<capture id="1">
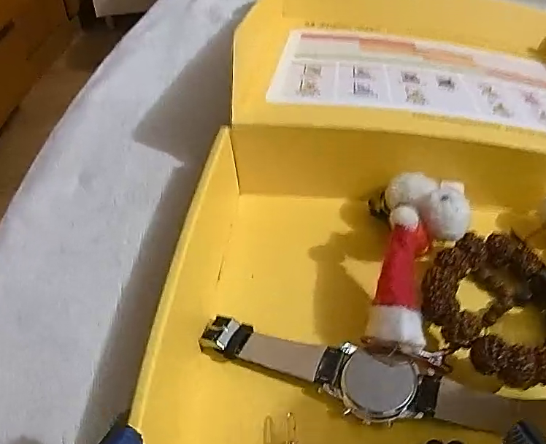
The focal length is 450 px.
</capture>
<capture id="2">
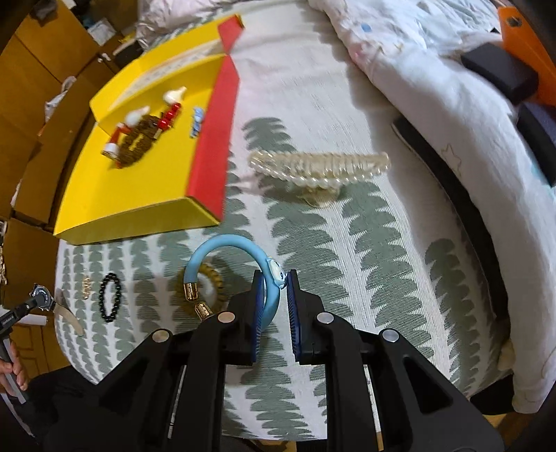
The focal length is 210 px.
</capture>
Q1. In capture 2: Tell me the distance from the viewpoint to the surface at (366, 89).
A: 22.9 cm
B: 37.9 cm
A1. A

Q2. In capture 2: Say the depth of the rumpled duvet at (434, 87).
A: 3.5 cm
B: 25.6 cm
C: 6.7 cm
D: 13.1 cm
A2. D

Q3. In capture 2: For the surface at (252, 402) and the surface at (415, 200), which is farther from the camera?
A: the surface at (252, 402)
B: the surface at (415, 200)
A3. B

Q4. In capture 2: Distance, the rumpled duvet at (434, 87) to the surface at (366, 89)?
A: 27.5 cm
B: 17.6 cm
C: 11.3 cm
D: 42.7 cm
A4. C

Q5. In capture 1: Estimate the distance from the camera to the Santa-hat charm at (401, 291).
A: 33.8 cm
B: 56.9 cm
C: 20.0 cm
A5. C

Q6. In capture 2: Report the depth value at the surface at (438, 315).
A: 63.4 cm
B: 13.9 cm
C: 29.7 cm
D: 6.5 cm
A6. B

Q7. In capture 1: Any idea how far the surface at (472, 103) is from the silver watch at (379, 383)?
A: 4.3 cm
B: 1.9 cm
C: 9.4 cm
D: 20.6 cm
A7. D

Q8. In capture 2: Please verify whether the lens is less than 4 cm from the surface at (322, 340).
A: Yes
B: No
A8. B

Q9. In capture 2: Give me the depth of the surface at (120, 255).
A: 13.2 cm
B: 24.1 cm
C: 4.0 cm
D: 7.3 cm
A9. B

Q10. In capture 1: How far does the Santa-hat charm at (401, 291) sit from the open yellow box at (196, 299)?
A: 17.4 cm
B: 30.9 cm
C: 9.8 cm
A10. C

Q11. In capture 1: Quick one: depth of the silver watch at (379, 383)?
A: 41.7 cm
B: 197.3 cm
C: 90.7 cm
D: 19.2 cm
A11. D

